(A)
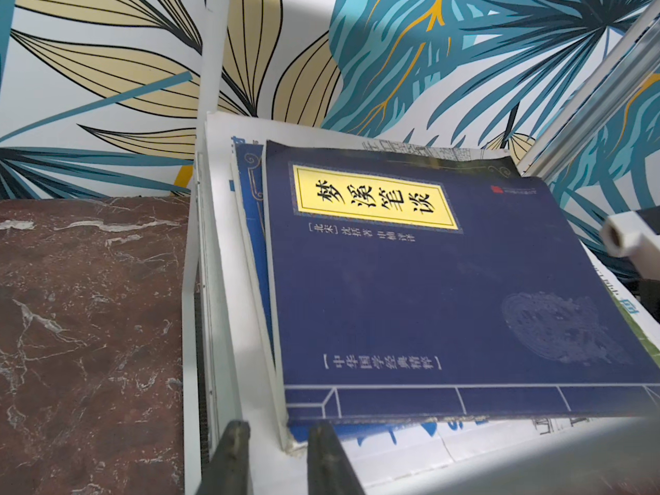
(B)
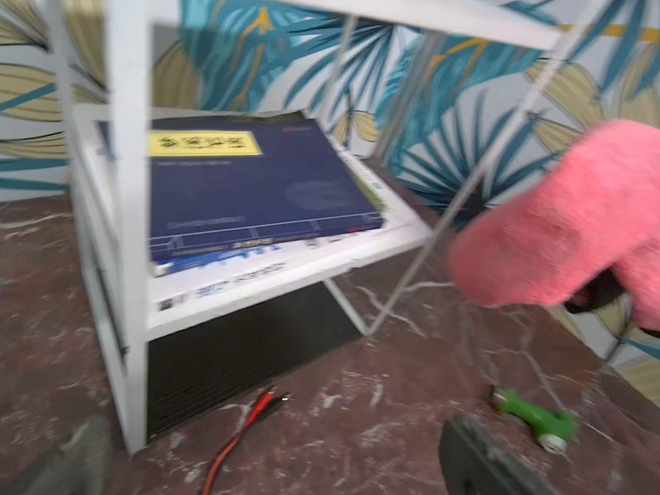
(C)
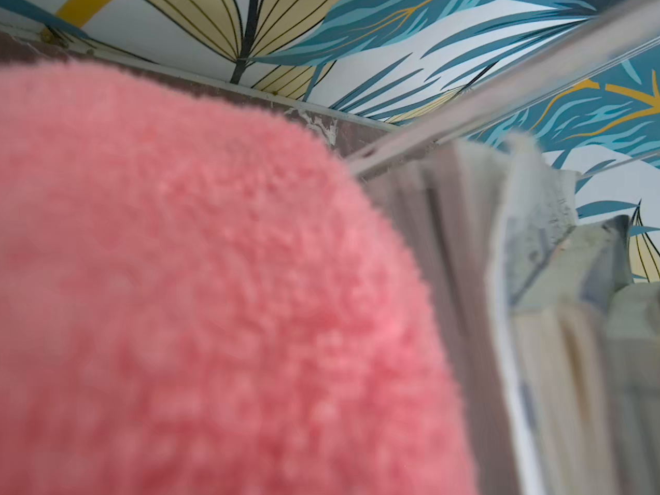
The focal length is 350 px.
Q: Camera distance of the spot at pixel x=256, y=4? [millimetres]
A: 259
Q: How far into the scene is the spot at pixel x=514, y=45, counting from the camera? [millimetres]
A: 510
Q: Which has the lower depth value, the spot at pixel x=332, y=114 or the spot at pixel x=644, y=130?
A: spot at pixel x=332, y=114
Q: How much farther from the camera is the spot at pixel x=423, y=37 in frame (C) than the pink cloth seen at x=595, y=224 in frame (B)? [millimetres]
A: 158
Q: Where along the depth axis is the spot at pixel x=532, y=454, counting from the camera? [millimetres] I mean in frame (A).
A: 164
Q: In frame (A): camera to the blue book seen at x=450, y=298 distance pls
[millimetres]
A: 178
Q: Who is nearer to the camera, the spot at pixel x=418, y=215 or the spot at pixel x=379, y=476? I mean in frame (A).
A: spot at pixel x=379, y=476
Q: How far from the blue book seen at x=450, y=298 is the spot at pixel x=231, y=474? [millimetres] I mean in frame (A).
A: 134
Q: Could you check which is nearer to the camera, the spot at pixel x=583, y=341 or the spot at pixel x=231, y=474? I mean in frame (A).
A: spot at pixel x=231, y=474
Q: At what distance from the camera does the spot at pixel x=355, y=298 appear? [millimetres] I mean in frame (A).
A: 158
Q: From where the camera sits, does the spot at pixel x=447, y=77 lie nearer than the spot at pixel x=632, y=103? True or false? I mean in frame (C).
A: True.
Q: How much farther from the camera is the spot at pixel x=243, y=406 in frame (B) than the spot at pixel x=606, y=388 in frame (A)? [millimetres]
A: 176
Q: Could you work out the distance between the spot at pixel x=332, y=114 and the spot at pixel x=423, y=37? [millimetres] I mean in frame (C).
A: 126
